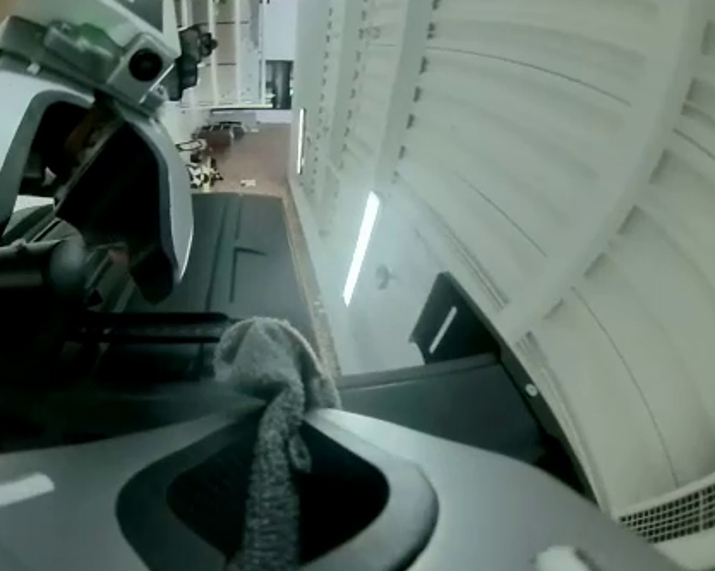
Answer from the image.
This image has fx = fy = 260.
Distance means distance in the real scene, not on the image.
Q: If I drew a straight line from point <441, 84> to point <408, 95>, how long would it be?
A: About 13.5 inches.
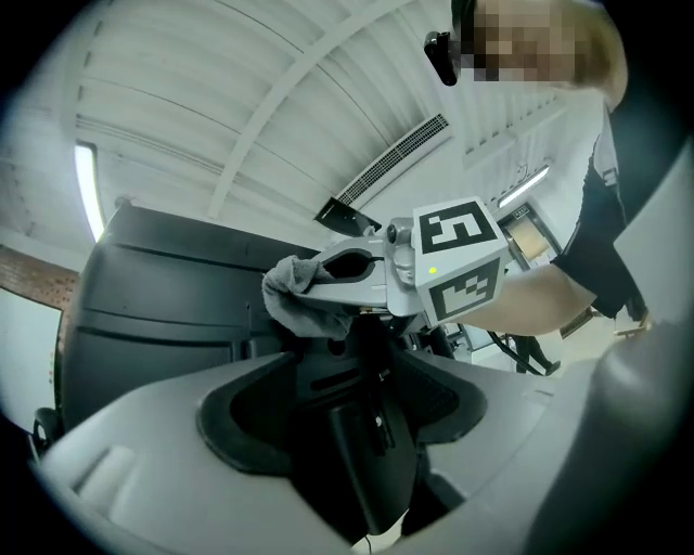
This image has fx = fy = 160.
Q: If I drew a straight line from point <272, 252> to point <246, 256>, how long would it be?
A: About 2.7 inches.
